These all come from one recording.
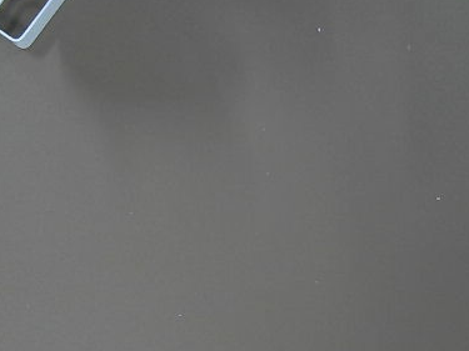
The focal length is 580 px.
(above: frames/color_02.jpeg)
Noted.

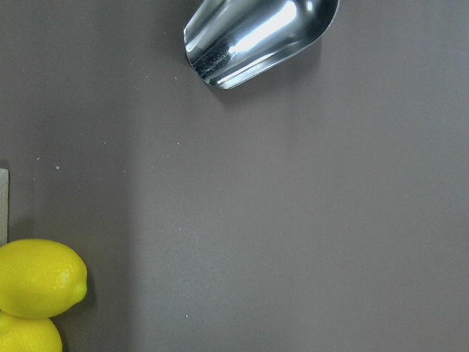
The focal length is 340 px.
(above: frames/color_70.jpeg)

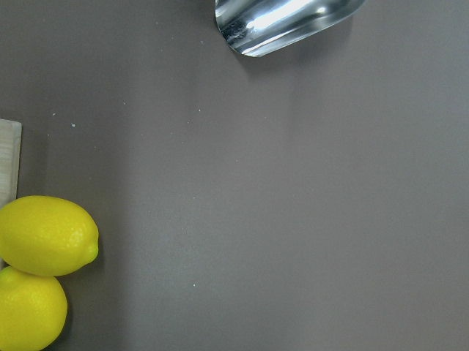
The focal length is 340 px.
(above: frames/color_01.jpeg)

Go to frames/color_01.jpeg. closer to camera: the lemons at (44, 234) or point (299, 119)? The lemons at (44, 234)
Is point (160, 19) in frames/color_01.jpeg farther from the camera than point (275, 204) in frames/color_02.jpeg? Nope
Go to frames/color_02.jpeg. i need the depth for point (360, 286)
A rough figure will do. 364 millimeters
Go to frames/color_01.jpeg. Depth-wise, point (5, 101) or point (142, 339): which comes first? Point (5, 101)
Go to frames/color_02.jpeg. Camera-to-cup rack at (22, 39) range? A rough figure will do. 367 millimeters
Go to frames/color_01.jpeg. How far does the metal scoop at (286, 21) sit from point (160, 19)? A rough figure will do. 115 millimeters
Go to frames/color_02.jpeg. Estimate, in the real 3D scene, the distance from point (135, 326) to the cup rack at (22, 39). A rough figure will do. 190 millimeters
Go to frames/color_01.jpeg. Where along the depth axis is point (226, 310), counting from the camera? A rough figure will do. 363 millimeters
